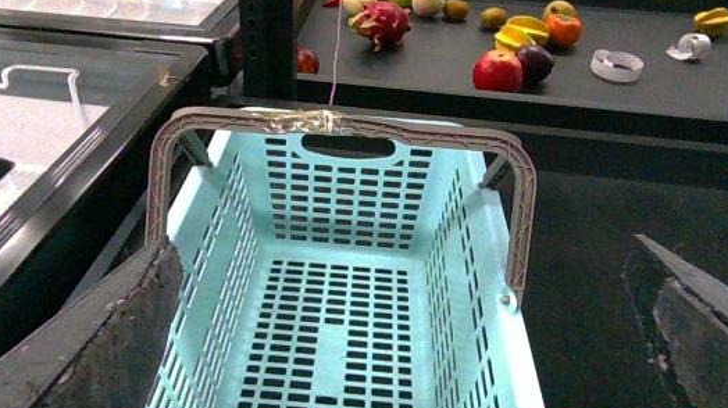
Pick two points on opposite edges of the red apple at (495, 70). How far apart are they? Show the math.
True size ~ 9.6 cm
Opposite edges: (473, 70), (523, 70)
Size in the image = 523 - 473 = 50 px
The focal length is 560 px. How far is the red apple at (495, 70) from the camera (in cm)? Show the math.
Distance from the camera = focal length * true size / size in the image = 560 * 9.6 / 50 = 107.5 cm
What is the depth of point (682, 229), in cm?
79.1
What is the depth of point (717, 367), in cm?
7.8
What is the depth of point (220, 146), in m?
0.586
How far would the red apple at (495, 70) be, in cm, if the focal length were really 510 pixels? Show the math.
Distance from the camera = focal length * true size / size in the image = 510 * 9.6 / 50 = 97.9 cm
